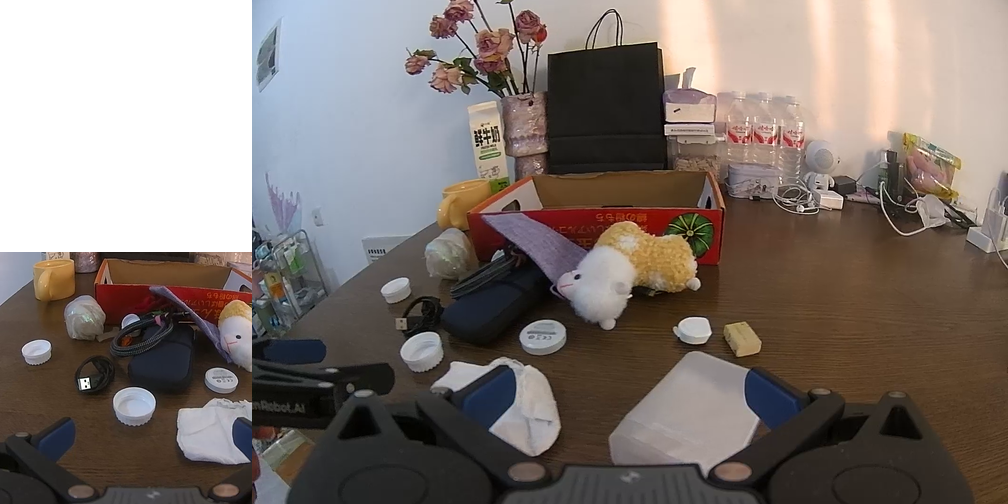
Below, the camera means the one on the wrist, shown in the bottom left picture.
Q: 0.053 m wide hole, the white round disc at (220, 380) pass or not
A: yep
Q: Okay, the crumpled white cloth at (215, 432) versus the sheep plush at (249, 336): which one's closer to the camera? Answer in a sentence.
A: Checking the crumpled white cloth at (215, 432) against the sheep plush at (249, 336), the one with less depth is the crumpled white cloth.
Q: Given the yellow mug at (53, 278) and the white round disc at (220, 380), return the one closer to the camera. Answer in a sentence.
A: In this photo, of the yellow mug at (53, 278) and the white round disc at (220, 380), the one closer to the camera is the white round disc.
